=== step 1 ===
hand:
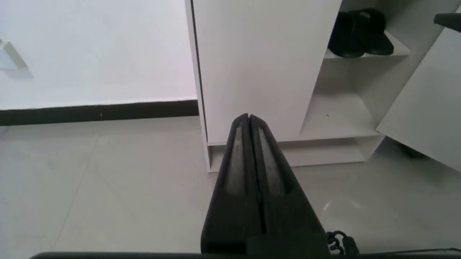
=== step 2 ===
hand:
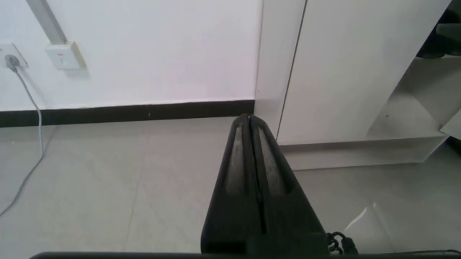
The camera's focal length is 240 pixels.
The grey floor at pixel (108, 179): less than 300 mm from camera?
nope
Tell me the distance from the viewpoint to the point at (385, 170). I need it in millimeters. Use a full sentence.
The camera is separated from the point at (385, 170) by 704 mm.
